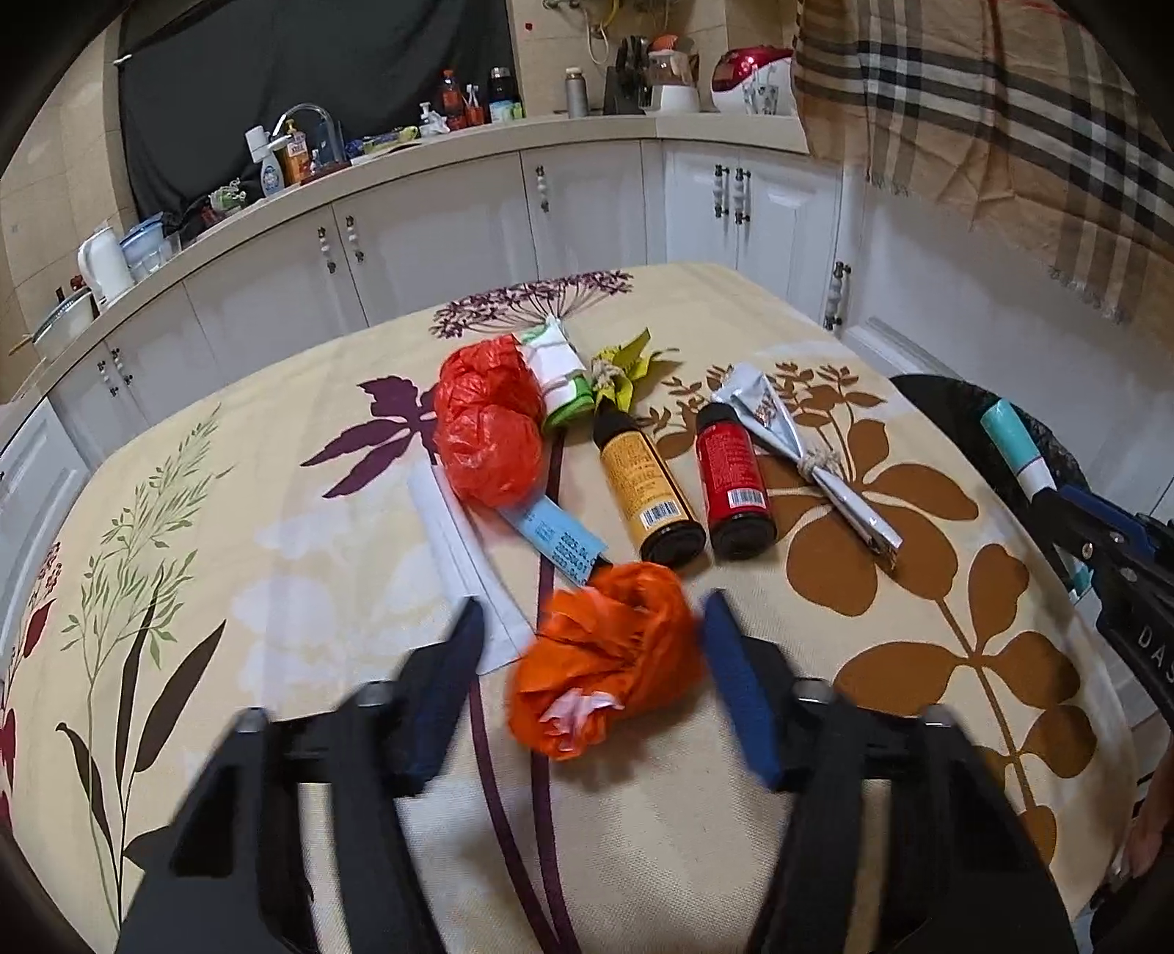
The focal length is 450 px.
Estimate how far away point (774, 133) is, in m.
0.522
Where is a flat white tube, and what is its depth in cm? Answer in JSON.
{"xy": [463, 551], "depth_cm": 16.5}
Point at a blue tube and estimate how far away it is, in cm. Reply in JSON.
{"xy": [563, 539], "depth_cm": 15.3}
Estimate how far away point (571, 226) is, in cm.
96.9
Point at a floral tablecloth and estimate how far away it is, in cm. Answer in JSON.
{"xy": [219, 515], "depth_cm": 20.1}
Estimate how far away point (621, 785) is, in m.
0.108
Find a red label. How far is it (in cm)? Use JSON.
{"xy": [734, 481], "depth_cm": 15.3}
